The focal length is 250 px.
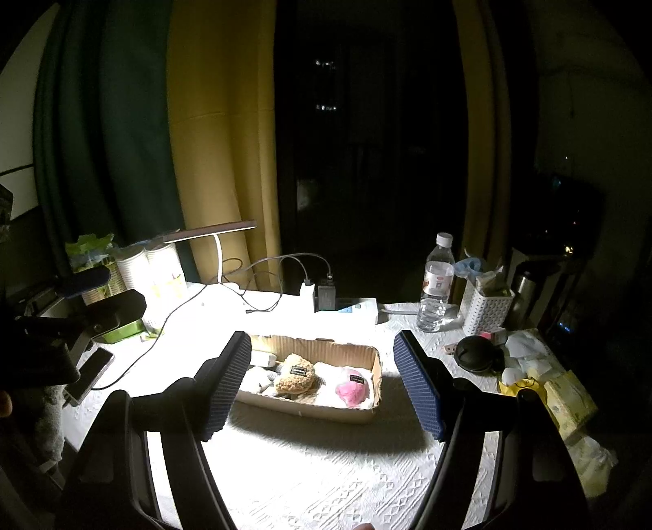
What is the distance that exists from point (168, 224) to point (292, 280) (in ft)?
1.48

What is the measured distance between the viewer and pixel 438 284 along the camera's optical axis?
47.0 cm

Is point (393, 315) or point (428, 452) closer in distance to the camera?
point (428, 452)

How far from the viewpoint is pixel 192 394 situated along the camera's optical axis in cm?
7.1

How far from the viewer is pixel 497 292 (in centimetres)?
45.4

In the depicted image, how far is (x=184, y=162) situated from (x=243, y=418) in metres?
0.60

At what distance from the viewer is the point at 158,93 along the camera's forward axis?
45.0 centimetres

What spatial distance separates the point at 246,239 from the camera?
2.431 ft

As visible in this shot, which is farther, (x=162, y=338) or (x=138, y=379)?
(x=162, y=338)

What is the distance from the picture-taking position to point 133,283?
0.43m

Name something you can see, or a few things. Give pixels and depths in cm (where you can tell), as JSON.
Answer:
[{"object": "phone", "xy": [92, 377]}, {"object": "white basket", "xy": [487, 308], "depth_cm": 45.7}, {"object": "cardboard box", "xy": [377, 369], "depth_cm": 38.7}, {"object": "pink plush toy", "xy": [353, 389], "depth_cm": 34.8}, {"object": "desk lamp", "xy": [210, 232], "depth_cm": 36.3}, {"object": "brown plush toy", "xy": [296, 377], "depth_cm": 36.3}]

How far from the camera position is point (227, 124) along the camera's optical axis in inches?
21.24

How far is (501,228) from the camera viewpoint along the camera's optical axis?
2.947 feet

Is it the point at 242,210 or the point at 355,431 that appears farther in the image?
the point at 242,210

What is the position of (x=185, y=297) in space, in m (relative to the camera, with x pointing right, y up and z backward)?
(-0.329, -0.076, -0.530)

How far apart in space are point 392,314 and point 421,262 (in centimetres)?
44.2

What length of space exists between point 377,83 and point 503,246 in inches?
34.86

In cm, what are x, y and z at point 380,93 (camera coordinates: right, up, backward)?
(18.8, 57.2, -67.3)
